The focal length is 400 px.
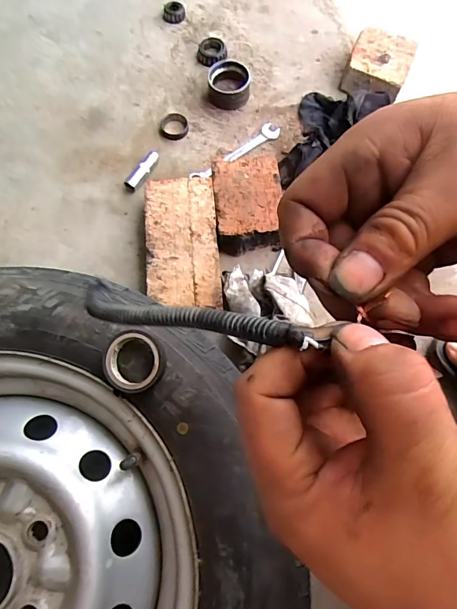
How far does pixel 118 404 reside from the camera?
0.40 m

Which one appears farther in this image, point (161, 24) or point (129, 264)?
point (161, 24)

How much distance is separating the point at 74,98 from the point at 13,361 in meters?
0.57

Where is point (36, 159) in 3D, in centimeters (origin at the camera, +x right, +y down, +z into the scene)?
(-34.3, -25.9, 72.0)

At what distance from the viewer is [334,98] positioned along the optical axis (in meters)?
0.75

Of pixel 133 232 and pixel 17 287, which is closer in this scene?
pixel 17 287

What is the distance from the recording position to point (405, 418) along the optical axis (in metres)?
0.12

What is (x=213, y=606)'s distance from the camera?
33.7 centimetres

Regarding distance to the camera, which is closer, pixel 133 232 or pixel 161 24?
pixel 133 232

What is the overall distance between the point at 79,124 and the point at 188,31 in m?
0.30

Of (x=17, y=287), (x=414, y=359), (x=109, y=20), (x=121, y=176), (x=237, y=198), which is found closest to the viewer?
(x=414, y=359)

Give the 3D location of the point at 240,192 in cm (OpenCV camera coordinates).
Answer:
(1.8, -17.6, 63.6)

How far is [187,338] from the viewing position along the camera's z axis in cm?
42.1

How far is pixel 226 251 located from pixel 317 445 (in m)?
0.50

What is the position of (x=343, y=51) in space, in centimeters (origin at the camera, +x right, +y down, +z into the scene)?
(22.9, -50.5, 80.4)

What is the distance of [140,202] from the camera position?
2.230ft

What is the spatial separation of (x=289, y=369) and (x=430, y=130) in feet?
0.33

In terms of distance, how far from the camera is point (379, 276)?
0.15 meters

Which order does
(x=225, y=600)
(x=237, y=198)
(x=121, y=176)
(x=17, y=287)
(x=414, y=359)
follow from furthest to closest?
(x=121, y=176)
(x=237, y=198)
(x=17, y=287)
(x=225, y=600)
(x=414, y=359)

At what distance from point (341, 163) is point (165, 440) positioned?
0.31m

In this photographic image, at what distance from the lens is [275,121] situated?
2.430ft

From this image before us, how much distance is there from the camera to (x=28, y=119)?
0.75m

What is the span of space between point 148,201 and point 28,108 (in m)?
0.35
